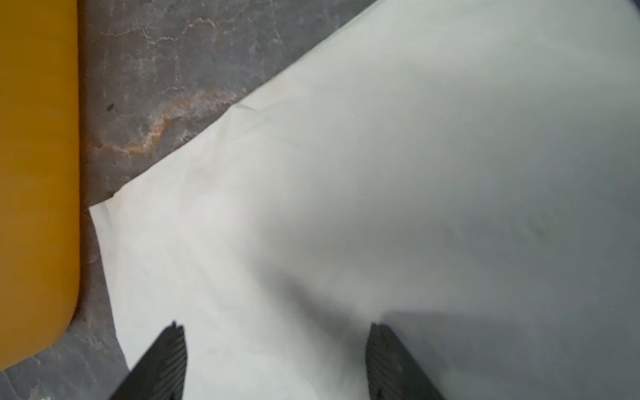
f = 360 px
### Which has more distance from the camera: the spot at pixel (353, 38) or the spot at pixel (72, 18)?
spot at pixel (72, 18)

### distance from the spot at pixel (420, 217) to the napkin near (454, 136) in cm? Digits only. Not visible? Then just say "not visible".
2.0

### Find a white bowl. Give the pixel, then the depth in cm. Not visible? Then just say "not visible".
not visible

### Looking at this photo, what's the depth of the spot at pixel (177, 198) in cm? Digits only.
13.8

